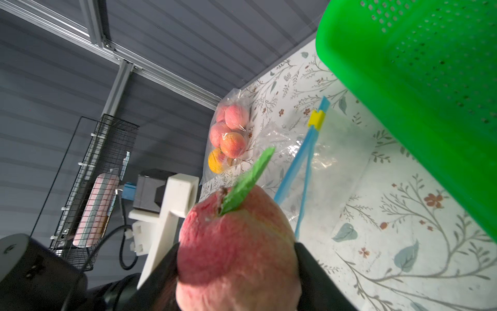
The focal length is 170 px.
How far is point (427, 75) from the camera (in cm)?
19.7
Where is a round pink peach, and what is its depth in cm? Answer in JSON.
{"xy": [237, 113], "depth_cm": 47.7}
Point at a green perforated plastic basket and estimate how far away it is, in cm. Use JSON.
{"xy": [411, 53], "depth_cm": 21.4}
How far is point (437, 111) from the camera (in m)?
0.183
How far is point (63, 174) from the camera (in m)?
0.518
